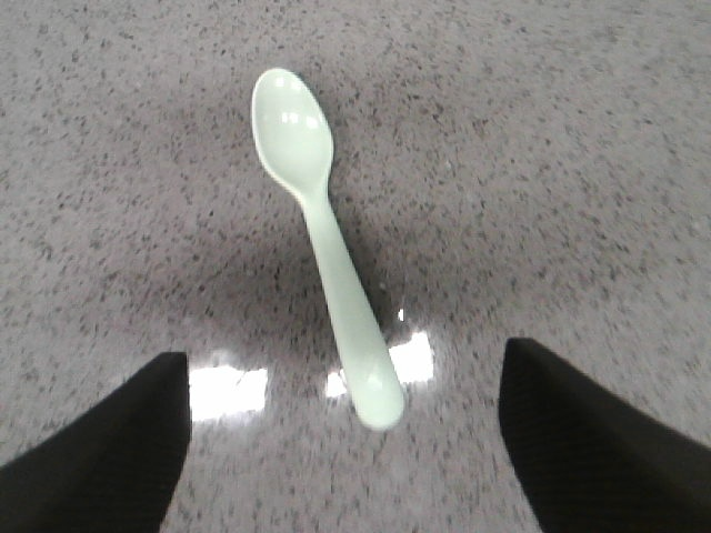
fingertips to the spoon at pixel column 290, row 127 (inches):
left: 0.8, up: 1.3, forward: 5.3
